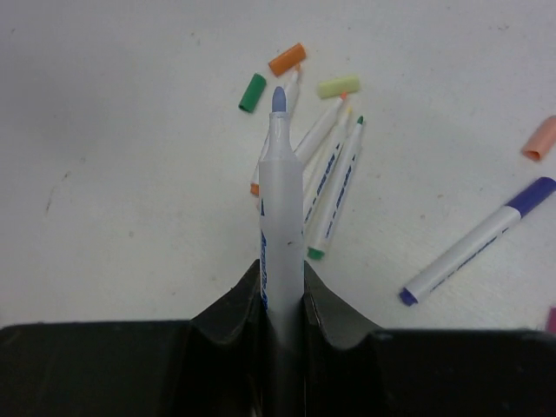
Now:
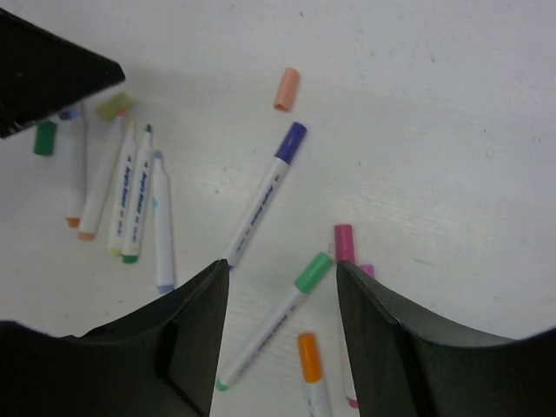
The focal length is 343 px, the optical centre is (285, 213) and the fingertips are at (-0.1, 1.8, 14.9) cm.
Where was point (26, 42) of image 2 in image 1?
out of view
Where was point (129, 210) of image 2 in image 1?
[328, 203]
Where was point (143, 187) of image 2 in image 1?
[346, 181]
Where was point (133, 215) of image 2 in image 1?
[331, 210]
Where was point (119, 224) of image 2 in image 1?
[308, 211]
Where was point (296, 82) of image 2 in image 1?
out of view
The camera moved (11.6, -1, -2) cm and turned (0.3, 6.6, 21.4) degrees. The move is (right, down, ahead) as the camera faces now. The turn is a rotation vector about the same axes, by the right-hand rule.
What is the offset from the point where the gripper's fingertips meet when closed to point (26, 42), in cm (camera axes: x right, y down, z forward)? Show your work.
In image 1: out of view, so can't triangulate
Depth: about 18.6 cm
Right of the camera: about -14.2 cm
Down from the camera: about -9.5 cm
From the fingertips = (right, down, depth) - fingertips = (-14.2, -9.5, 18.6) - (-0.1, 1.8, 14.9) = (-14.1, -11.3, 3.7) cm
Between the fingers? no
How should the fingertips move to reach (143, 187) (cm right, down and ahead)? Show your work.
In image 1: (346, 181)
Lens distortion: small
Corrected for the turn = (346, 181) rotated by (-0.3, -6.6, -21.4) degrees = (291, 171)
Disparity in x = 291 - 143 = 148 px
Pixels from centre = 291 - 285 = 6 px
Depth = (focal length * move right - pixels from centre * move ahead) / disparity = (343 * 11.6 - 6 * (-2)) / 148 = (3978.8 - (-12)) / 148 = 3990.8 / 148 = 27.0 cm
Right of the camera = (x - centre x) * depth / focal length = (143 - 285) * 27.0 / 343 = -11.2 cm
Down from the camera = (y - centre y) * depth / focal length = (187 - 213) * 27.0 / 343 = -2.0 cm
From the fingertips = (right, down, depth) - fingertips = (-11.2, -2.0, 27.0) - (-0.1, 1.8, 14.9) = (-11.1, -3.8, 12.1) cm
Between the fingers? no
